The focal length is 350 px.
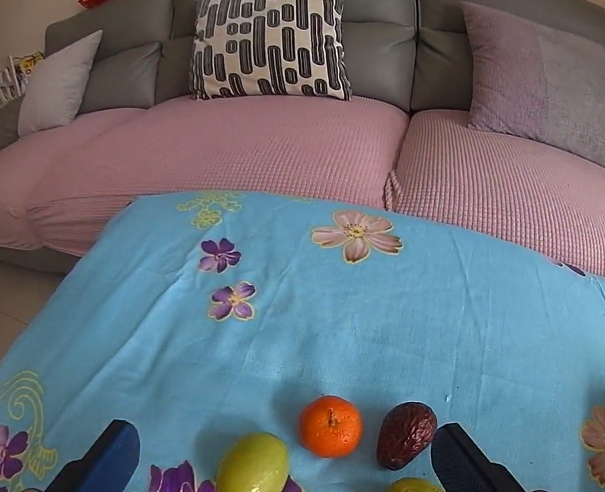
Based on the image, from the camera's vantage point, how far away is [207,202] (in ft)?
1.337

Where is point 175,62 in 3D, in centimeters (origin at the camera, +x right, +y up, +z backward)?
(-38.6, 60.9, -97.3)

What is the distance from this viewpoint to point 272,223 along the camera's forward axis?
1.200ft

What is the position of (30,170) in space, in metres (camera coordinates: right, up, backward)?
(-0.706, 0.247, -0.719)

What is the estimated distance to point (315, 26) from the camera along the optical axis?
2.326 ft

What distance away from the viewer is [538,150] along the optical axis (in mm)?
556

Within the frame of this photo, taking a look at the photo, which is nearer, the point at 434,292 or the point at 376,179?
the point at 434,292

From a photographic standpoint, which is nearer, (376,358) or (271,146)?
(376,358)

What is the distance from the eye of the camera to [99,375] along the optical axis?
0.743 ft

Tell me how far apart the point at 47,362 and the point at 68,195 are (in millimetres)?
485

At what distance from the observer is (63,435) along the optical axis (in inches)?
7.18

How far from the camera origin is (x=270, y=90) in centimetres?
75.5

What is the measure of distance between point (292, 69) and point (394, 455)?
29.89 inches

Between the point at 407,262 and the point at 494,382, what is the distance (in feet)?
0.447

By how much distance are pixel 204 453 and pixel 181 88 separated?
3.499 feet

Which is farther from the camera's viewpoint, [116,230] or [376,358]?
[116,230]

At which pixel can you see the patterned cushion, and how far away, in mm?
(271, 34), 707 mm

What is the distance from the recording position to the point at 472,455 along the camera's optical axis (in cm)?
7.7

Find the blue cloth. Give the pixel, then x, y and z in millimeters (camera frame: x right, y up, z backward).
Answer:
(334, 318), at (25, -56, -271)

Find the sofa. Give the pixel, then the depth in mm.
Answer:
[277, 157], 521 mm
